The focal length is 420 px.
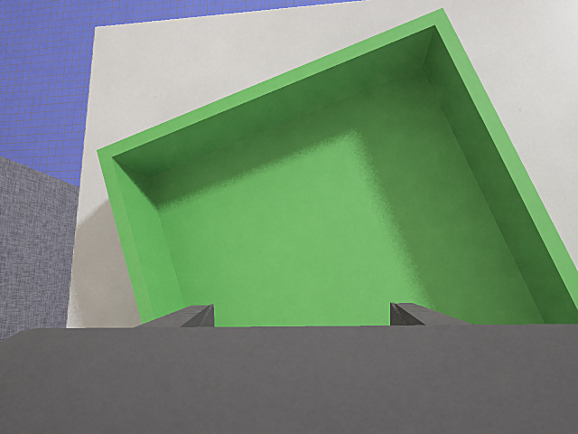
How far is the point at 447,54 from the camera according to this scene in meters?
0.215

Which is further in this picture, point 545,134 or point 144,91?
point 144,91

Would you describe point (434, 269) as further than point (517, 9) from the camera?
No

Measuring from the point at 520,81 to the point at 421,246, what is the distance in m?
0.115

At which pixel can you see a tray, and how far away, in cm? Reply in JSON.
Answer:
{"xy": [341, 197], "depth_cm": 25.0}

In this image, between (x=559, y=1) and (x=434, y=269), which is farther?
(x=559, y=1)

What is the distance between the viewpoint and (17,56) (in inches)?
54.13

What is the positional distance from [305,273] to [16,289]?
58.6cm

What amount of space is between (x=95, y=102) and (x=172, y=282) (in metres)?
0.141

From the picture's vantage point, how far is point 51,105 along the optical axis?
1.321 metres

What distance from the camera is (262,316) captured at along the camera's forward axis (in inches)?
9.62

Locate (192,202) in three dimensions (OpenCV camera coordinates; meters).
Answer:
(-0.060, -0.009, 0.264)

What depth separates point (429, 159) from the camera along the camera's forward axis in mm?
246

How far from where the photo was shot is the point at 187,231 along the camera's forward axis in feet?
0.855

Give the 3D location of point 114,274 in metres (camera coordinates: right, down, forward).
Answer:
(-0.110, 0.036, 0.266)

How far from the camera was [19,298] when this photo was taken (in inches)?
25.50

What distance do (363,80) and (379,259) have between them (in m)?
0.104

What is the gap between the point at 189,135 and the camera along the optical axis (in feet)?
0.778
